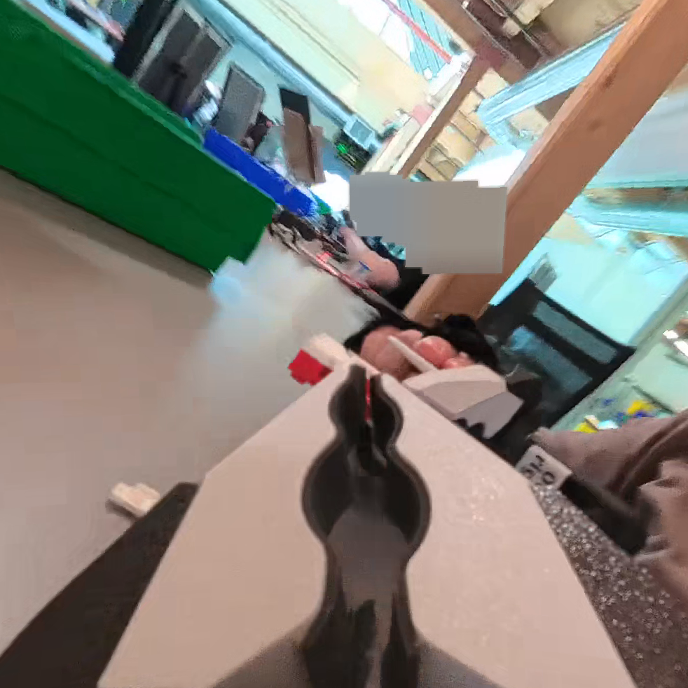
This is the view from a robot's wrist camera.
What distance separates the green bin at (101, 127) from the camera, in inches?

Its depth is about 20.0 inches.

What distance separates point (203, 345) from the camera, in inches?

Its depth is about 17.3 inches.

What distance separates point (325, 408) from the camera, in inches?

Its depth is about 4.6 inches.

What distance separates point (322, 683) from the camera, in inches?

Its depth is about 7.8 inches.

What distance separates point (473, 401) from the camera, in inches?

Its depth is about 8.9 inches.

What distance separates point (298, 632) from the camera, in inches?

Its depth is about 2.6 inches.

